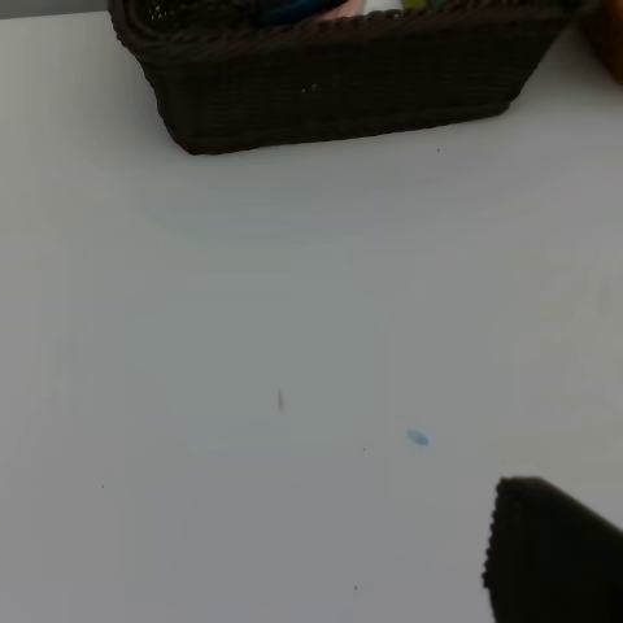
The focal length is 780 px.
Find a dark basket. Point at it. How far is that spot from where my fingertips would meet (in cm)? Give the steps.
Where the fingertips would meet: pixel (236, 508), depth ~ 12.4 cm
Dark basket: pixel (238, 85), depth ~ 46.9 cm
Ahead = object depth - fingertip depth = 46.9 - 12.4 = 34.5 cm
Right of the fingertips ~ 1.1 cm
Down from the fingertips ~ -16.8 cm
Straight-line distance = sqrt(ahead**2 + right**2 + down**2) = sqrt(34.5**2 + 1.1**2 + (-16.8)**2) = 38.4 cm
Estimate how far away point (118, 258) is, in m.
0.48
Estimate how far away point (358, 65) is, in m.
0.47
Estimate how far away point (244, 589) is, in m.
0.36
